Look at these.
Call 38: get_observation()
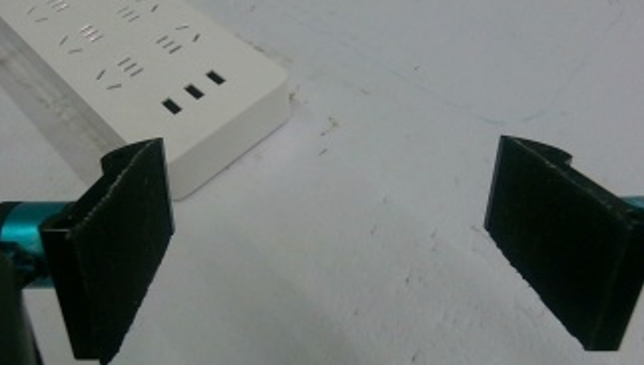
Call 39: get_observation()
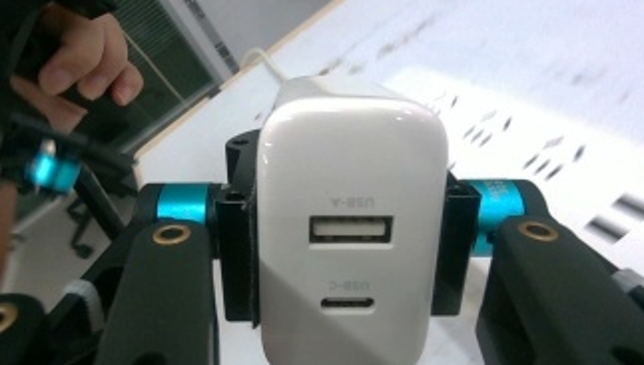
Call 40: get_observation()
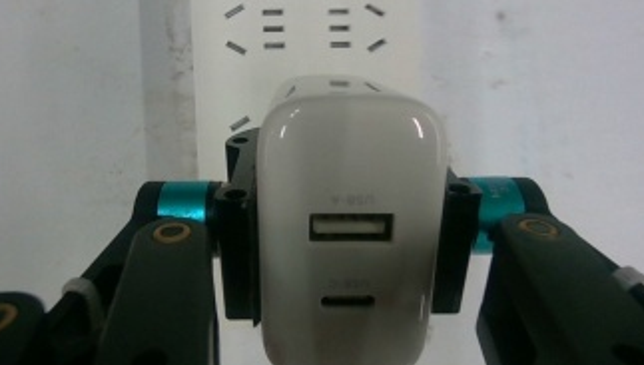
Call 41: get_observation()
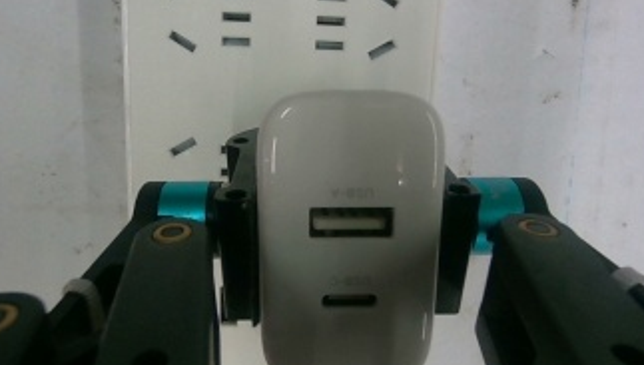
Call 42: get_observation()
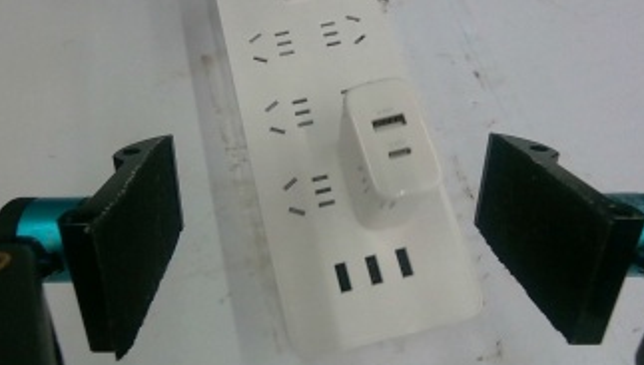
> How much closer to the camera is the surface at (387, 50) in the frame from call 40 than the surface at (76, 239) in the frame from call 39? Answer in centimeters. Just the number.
227.1
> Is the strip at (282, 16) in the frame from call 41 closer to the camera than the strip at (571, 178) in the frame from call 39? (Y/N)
Y
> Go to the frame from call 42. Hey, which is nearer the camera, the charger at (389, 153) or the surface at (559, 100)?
charger at (389, 153)
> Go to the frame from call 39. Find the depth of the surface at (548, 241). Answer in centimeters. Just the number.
7.7
